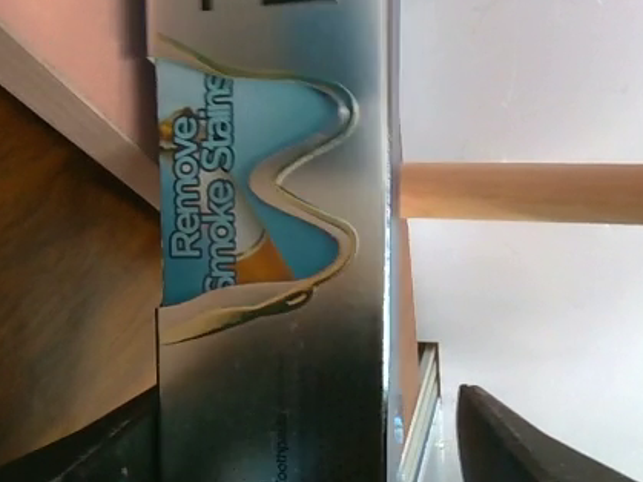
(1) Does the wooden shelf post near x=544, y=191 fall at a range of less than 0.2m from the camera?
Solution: Nope.
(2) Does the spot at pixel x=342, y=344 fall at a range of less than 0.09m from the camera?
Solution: Nope.
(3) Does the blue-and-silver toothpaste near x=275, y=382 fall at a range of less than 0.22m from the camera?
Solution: Yep.
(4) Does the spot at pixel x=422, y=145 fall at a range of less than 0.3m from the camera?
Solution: Nope.
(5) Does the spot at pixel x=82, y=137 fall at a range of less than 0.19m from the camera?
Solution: Yep.
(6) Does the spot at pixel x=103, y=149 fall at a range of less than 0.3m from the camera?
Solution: Yep.
